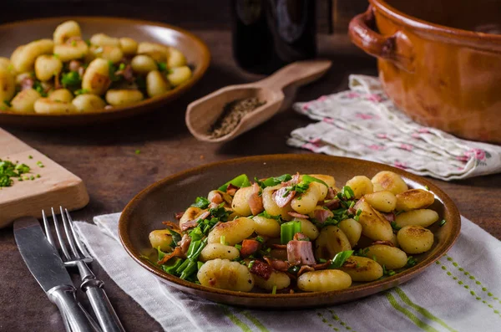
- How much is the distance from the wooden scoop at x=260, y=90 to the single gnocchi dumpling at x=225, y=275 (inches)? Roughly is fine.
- The direct distance between the wooden scoop at x=260, y=90 and the single gnocchi dumpling at x=225, y=275 works out to 16 inches.
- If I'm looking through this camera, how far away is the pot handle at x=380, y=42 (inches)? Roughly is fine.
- The camera is separated from the pot handle at x=380, y=42 by 40 inches.
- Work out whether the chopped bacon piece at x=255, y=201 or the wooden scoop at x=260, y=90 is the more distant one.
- Depth comparison of the chopped bacon piece at x=255, y=201 and the wooden scoop at x=260, y=90: the farther is the wooden scoop.
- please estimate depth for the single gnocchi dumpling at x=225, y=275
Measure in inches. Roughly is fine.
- The distance from the camera to the single gnocchi dumpling at x=225, y=275 is 29 inches.
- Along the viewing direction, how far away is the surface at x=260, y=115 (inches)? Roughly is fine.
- Measured from the camera, the surface at x=260, y=115 is 42 inches away.
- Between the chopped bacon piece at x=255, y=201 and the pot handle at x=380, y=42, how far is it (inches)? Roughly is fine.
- Taking depth into account, the pot handle at x=380, y=42 and the chopped bacon piece at x=255, y=201 are 11 inches apart.
